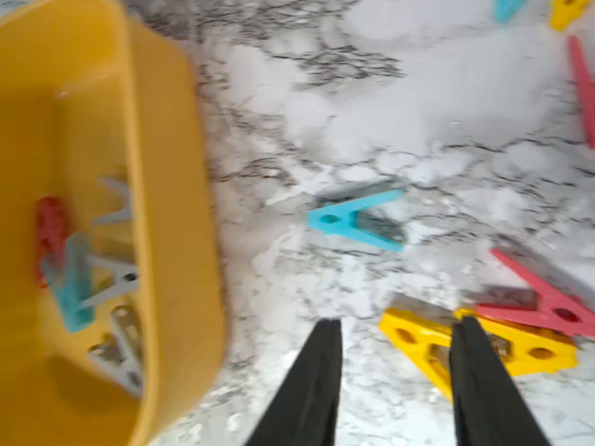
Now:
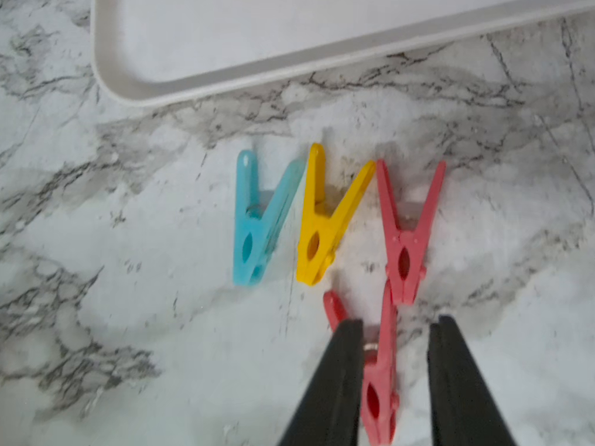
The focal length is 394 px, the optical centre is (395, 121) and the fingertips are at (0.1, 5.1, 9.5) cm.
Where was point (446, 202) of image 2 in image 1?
out of view
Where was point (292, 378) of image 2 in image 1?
[518, 99]
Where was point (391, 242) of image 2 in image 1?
out of view
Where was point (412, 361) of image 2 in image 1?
out of view
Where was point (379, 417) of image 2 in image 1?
out of view
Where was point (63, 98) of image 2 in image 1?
out of view
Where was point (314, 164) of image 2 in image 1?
out of view
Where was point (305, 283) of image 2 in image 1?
[552, 28]
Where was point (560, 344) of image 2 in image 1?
out of view
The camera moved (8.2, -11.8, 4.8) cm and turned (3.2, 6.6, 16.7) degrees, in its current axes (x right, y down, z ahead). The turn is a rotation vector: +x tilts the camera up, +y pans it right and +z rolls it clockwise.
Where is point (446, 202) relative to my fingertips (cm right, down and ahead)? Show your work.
Same point in image 1: out of view, so can't triangulate
Depth ≈ 17.0 cm
Right of the camera ≈ 2.2 cm
Down from the camera ≈ 3.3 cm
Offset = (right, down, depth) − fingertips = (2.2, 3.3, 17.0) − (0.1, 5.1, 9.5) = (2.1, -1.8, 7.5) cm
Between the fingers? no
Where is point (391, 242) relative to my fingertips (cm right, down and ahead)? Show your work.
Same point in image 1: out of view, so can't triangulate
Depth ≈ 16.1 cm
Right of the camera ≈ -0.1 cm
Down from the camera ≈ 4.6 cm
Offset = (right, down, depth) − fingertips = (-0.1, 4.6, 16.1) − (0.1, 5.1, 9.5) = (-0.2, -0.5, 6.6) cm
Between the fingers? no
